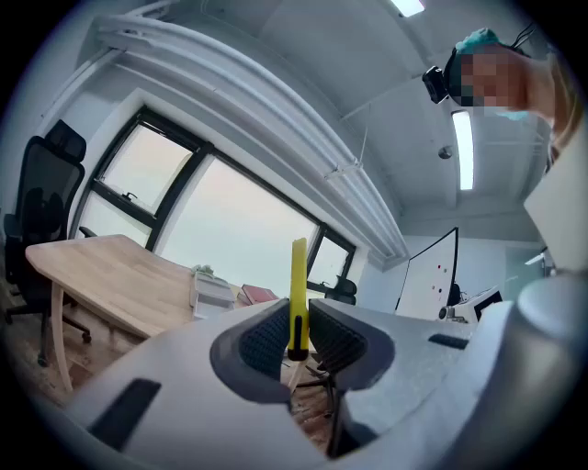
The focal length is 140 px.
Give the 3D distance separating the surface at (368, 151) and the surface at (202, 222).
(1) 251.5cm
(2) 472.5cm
(1)
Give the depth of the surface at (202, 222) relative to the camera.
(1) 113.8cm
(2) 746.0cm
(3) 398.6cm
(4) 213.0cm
(1)
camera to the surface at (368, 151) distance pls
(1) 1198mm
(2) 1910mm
(2)
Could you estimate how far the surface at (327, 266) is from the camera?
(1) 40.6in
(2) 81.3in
(2)
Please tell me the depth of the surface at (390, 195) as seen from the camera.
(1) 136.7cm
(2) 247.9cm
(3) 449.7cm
(2)
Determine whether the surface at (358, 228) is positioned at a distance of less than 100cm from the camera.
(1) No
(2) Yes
(1)
